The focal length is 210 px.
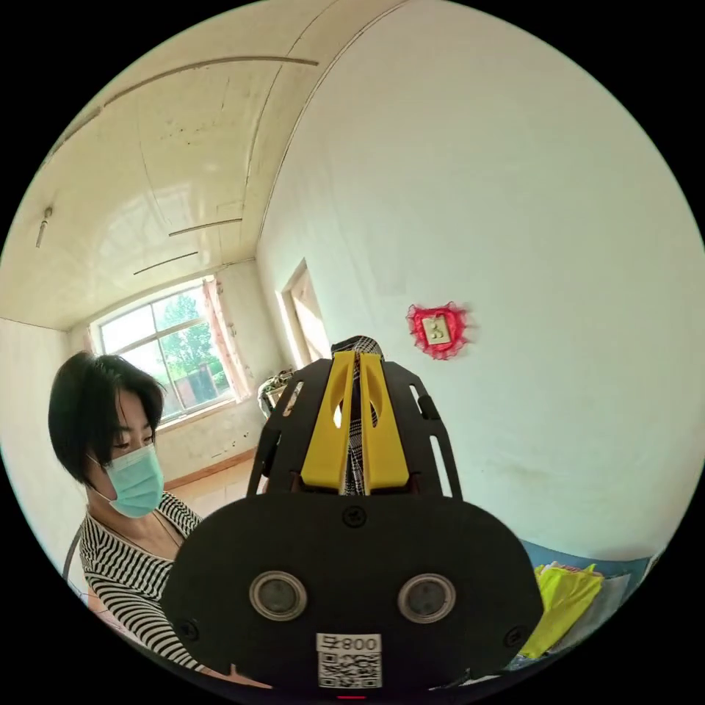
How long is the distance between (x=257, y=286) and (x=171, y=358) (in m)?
2.31

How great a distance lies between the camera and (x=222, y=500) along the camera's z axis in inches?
101.77

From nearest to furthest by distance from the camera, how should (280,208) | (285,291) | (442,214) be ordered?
(442,214)
(280,208)
(285,291)

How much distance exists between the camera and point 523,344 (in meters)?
0.56

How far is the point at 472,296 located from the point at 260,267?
3.87m

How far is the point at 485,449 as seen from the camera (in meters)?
0.83

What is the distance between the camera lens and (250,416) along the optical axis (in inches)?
150.38

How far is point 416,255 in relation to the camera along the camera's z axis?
32.67 inches

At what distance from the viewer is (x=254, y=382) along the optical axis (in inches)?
147.55

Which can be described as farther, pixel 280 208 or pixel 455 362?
pixel 280 208

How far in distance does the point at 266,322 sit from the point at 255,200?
2.26 metres

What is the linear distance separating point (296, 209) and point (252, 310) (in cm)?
256.6

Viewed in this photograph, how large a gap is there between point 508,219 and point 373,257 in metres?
0.74

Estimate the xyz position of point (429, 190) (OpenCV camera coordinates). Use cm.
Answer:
(29.6, -66.8, 63.1)

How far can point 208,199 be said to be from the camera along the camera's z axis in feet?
5.33

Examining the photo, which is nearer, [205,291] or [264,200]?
[264,200]

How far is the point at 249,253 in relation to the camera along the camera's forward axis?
133.43 inches

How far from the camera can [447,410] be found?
3.233 ft

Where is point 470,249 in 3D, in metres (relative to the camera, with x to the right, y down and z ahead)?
(0.410, -0.391, 0.613)

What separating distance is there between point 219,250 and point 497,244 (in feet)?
12.99

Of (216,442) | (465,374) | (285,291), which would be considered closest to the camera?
(465,374)

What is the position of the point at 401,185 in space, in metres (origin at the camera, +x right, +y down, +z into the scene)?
(0.206, -0.777, 0.724)

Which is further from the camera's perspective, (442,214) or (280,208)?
(280,208)
